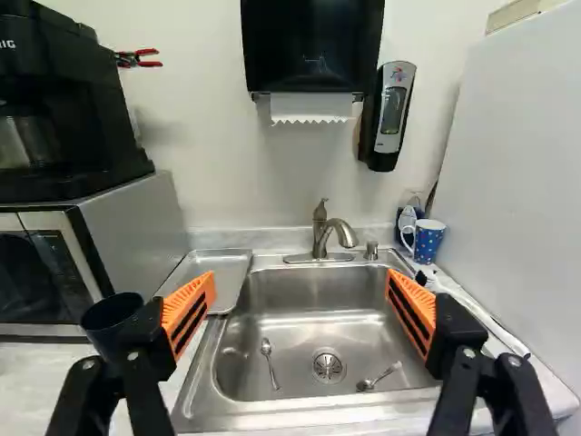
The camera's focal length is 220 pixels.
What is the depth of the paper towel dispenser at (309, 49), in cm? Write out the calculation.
Real size ≈ 28.9 cm
Edge pixels: (243, 49), (379, 49)
Size in the image = 379 - 243 = 136 px
Depth = focal length * real size / size in the image = 220 * 28.9 / 136 = 46.8 cm
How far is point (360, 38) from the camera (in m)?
0.449
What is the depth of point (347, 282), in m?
0.776
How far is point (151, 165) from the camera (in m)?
0.635
